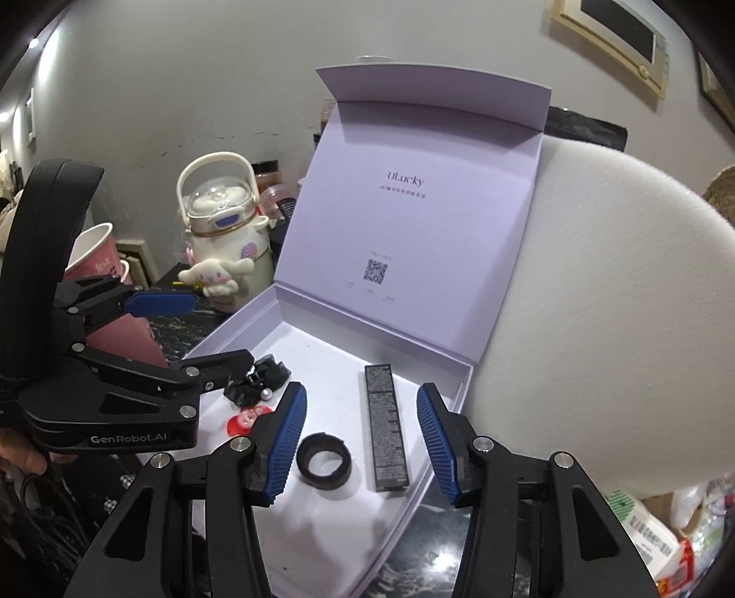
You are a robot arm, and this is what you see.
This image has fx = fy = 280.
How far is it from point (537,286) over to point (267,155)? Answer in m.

0.501 m.

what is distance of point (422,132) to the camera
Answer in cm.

22.3 cm.

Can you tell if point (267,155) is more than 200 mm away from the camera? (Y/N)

Y.

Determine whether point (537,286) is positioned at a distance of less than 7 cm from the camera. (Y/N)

N.

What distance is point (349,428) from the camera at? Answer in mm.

236 mm.

